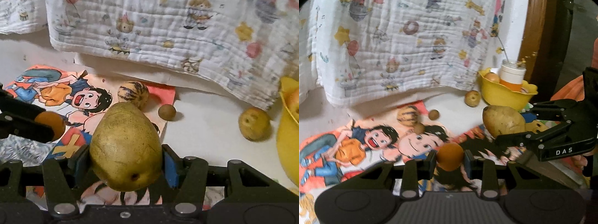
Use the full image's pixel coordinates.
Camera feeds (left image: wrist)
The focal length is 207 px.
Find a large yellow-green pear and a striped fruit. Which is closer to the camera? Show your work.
Large yellow-green pear: pixel (126, 146), depth: about 11.7 cm
Striped fruit: pixel (133, 95), depth: about 33.7 cm
Comparison: 11.7 < 33.7
Answer: large yellow-green pear
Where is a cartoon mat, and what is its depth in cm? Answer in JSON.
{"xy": [57, 89], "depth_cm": 41.8}
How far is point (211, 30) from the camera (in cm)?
28.0
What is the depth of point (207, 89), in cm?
35.4
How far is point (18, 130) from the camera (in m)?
0.159
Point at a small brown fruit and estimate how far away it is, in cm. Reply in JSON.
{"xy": [166, 112], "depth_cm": 33.4}
